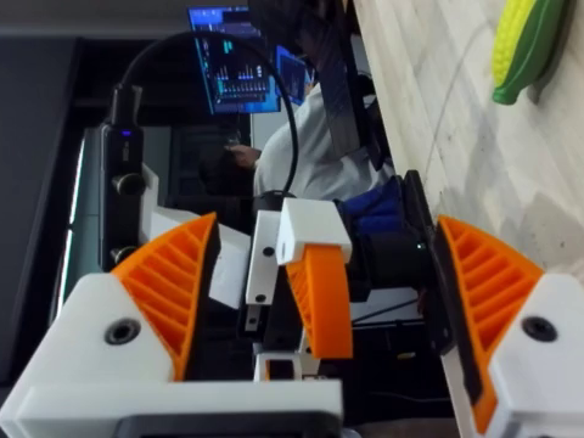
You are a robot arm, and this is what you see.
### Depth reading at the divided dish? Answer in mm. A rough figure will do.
not in this picture

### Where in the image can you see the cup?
no cup visible

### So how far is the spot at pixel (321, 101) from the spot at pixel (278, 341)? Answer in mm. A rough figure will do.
1053 mm

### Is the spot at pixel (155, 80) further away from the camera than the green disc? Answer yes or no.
not in view

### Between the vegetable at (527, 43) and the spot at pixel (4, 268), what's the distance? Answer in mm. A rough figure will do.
2534 mm

